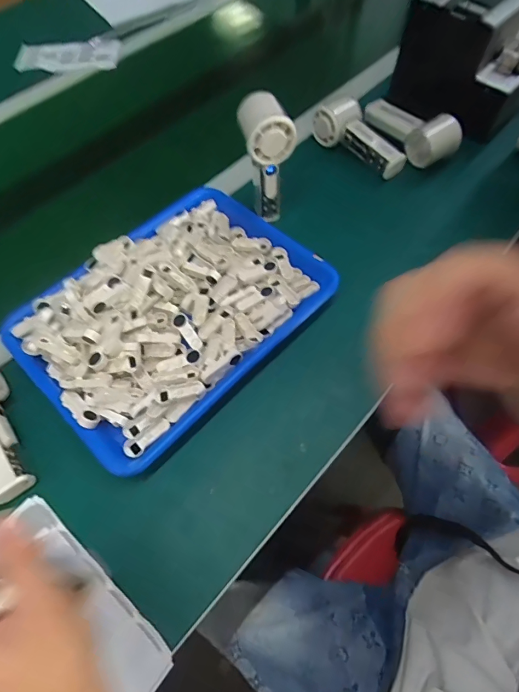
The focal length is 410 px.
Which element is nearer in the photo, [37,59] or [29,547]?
[29,547]

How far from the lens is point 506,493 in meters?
0.562

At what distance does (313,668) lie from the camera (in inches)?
18.19

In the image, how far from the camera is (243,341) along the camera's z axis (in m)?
0.464

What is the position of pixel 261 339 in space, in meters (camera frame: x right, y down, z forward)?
(0.002, -0.007, 0.470)

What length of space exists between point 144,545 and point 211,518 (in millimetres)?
66

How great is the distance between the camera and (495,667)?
1.289 feet

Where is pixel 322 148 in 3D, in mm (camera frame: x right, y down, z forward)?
(100, -315, 649)

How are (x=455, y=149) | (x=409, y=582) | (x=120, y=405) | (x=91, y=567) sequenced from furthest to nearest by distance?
(x=455, y=149) → (x=409, y=582) → (x=120, y=405) → (x=91, y=567)

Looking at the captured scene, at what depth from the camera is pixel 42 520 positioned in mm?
387

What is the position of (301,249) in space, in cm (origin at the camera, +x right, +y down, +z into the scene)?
(5.2, -11.9, 50.5)

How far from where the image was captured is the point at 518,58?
0.567 metres

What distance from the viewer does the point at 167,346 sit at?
449 millimetres

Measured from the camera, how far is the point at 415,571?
0.509 metres

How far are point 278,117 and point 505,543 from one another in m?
0.576

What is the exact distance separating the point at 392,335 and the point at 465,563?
43.2cm

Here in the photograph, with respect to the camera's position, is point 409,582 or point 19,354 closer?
point 19,354

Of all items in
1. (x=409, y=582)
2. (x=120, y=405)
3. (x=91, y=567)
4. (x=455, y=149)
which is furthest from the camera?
(x=455, y=149)

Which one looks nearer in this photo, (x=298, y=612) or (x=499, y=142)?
(x=298, y=612)

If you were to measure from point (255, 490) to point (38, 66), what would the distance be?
0.895 meters

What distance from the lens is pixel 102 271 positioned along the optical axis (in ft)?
1.535

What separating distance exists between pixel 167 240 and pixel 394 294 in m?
0.374

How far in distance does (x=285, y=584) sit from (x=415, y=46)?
2.595ft
